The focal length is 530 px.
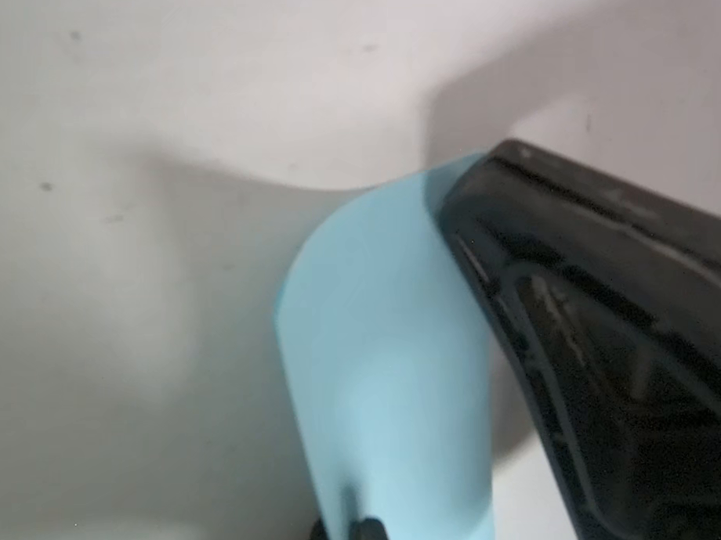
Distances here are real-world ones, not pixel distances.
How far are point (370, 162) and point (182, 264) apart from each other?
0.03 metres

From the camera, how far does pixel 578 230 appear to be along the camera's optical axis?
8.0 cm

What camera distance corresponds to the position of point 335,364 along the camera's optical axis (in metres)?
0.09

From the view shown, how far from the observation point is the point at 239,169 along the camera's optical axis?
6.7 centimetres

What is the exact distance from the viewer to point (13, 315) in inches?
2.25

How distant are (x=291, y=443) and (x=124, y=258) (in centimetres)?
4.2

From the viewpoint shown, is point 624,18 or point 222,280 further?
point 624,18

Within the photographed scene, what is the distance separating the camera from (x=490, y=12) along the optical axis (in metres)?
0.08

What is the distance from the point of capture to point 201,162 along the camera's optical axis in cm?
6.3

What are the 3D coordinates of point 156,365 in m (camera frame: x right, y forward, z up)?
(-0.027, 0.070, -0.012)

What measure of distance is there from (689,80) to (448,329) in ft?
0.29

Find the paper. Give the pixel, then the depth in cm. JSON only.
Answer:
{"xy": [383, 369], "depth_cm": 9.4}

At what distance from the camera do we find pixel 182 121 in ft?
0.20

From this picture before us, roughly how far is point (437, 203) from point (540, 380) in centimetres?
3.5

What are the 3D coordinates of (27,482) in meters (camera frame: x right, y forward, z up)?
(-0.041, 0.065, -0.024)

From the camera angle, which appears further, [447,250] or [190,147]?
[447,250]

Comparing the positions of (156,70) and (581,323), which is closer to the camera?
(156,70)

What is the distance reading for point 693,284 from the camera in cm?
7.4
